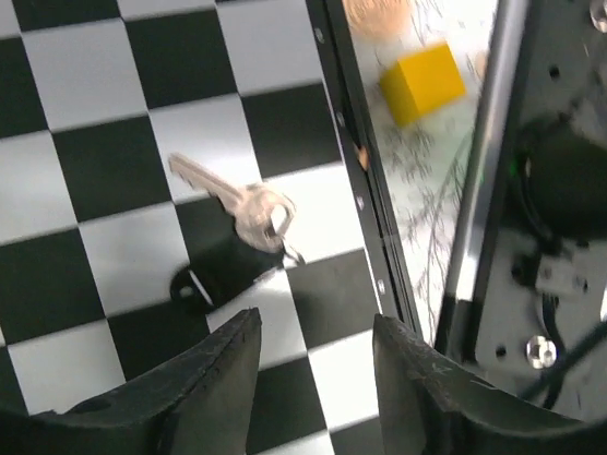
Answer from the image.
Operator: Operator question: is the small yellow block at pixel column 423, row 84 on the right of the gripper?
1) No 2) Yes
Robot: 2
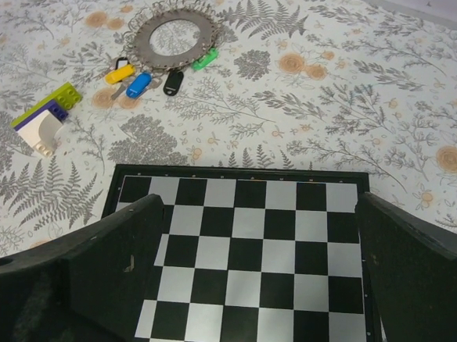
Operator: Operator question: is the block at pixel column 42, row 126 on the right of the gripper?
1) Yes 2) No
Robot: 2
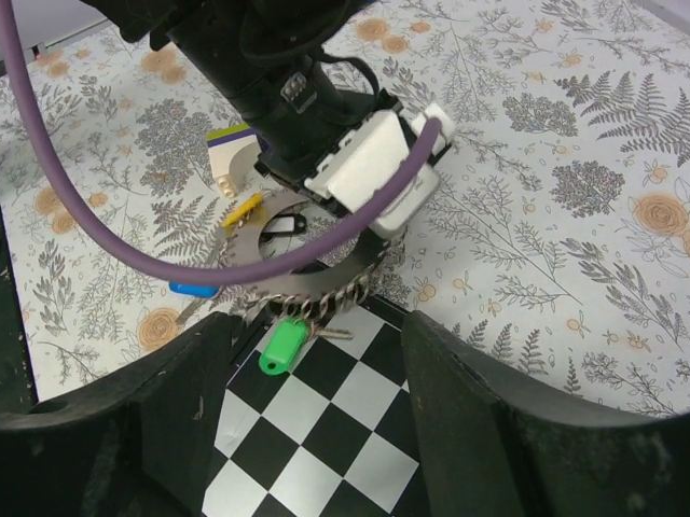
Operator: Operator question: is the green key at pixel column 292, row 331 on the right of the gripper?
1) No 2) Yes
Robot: 1
